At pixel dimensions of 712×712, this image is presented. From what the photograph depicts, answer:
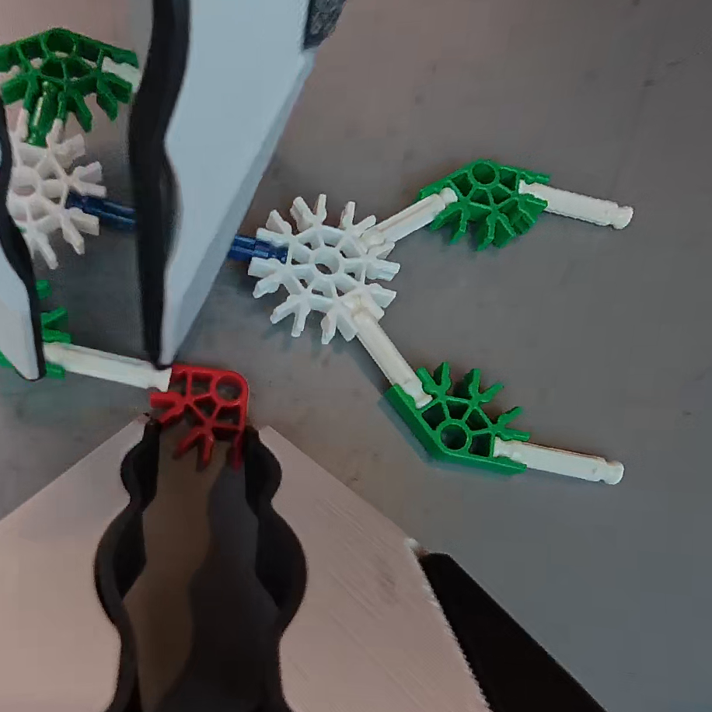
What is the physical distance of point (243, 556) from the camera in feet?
0.459

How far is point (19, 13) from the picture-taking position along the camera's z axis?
19.0cm

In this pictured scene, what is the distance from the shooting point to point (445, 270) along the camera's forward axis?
0.625ft

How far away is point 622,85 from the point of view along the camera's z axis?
0.772 ft

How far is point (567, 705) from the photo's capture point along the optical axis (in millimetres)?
73

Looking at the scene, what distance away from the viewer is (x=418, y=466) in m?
0.163

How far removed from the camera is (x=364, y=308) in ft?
0.556

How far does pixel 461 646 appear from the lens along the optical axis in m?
0.079
